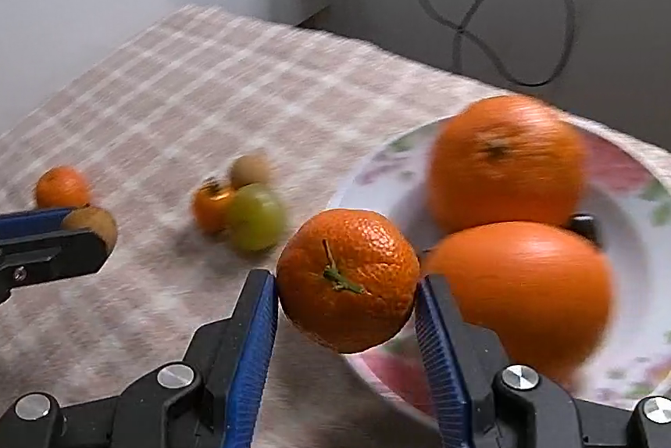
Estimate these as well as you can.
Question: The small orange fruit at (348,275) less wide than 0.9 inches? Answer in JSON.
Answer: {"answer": false}

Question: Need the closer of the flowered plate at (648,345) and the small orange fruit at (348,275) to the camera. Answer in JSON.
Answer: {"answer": "small orange fruit"}

